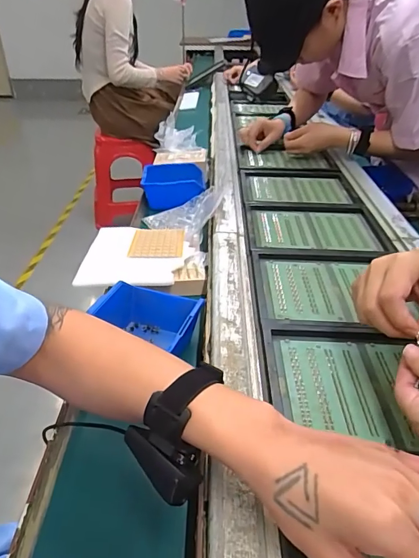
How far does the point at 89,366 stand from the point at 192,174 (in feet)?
2.199

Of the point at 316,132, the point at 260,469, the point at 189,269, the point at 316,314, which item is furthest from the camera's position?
the point at 316,132

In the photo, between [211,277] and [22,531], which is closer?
[22,531]

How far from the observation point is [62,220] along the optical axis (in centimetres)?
234.7

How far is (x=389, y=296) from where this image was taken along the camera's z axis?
0.367 meters

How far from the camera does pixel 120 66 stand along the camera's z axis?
6.101 feet

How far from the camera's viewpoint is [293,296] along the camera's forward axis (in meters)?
0.549

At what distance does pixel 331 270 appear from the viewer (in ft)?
2.020

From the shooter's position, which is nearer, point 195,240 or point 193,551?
point 193,551

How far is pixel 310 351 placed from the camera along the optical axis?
459mm

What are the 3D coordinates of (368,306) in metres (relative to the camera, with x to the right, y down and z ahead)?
(0.146, 0.027, 0.388)

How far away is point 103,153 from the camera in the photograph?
2.162 m

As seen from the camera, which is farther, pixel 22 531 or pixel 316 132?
pixel 316 132

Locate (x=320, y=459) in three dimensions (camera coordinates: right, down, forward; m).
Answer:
(0.069, 0.113, 0.254)

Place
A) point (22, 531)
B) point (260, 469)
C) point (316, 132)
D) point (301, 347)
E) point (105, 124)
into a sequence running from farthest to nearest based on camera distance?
point (105, 124) → point (316, 132) → point (301, 347) → point (22, 531) → point (260, 469)

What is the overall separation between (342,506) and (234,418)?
0.286 ft

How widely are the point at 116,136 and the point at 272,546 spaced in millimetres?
2050

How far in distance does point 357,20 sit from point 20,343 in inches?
35.04

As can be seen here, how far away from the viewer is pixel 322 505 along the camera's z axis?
233mm

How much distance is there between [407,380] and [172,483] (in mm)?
214

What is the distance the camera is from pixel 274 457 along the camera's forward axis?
0.856ft

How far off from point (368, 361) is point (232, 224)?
13.14 inches

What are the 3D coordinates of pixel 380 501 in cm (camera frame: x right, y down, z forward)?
(9.4, 12.2, 22.2)
